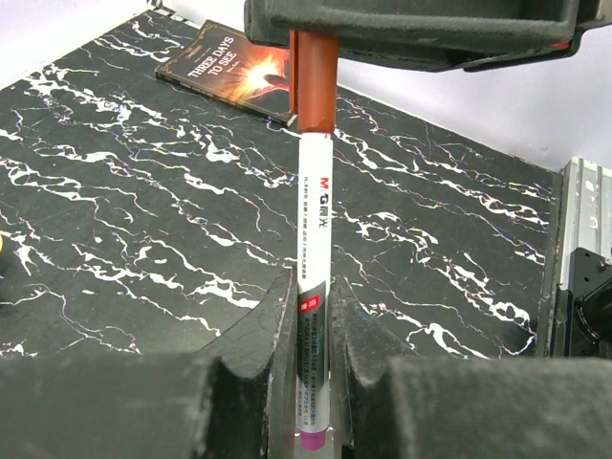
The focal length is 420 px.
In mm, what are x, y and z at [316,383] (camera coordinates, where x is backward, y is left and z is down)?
(-124, -3, 46)

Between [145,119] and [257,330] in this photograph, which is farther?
[145,119]

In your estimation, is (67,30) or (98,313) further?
(67,30)

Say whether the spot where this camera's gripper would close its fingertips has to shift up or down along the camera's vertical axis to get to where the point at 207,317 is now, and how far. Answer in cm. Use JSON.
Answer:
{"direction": "down", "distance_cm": 6.1}

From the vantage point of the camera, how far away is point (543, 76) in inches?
21.55

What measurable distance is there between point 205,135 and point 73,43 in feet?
0.886

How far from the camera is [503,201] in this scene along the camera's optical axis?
0.538 m

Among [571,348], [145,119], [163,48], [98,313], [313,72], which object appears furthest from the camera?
[163,48]

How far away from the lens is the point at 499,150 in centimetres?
61.3

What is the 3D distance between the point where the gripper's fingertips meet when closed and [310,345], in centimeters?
3.0

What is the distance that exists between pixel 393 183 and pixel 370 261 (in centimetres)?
13.0

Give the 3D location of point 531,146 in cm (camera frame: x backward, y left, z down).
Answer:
(-61.6, -34.3, -12.6)

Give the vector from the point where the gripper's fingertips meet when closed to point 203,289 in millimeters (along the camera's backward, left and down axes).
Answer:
(-251, 101, 37)

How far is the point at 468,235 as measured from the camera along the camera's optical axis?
49.1 cm

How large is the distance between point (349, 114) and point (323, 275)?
0.518 m

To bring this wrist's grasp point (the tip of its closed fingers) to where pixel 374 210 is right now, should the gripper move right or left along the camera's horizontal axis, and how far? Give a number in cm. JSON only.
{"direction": "right", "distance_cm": 7.9}

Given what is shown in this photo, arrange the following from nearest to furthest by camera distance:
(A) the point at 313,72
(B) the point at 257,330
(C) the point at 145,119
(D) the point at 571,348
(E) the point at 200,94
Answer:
(B) the point at 257,330 → (A) the point at 313,72 → (D) the point at 571,348 → (C) the point at 145,119 → (E) the point at 200,94

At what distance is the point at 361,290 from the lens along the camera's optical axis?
16.71 inches

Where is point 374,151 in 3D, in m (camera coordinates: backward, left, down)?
(-0.560, -0.093, -0.106)

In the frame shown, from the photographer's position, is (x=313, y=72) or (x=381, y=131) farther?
(x=381, y=131)

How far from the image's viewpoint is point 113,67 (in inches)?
23.36

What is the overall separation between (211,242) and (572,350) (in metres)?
0.384

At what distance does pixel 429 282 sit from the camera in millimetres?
442

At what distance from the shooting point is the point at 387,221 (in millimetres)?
488

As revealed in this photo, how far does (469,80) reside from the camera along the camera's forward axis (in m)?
0.597

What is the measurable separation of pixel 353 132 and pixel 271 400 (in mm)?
543

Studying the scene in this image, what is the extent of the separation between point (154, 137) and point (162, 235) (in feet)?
0.503
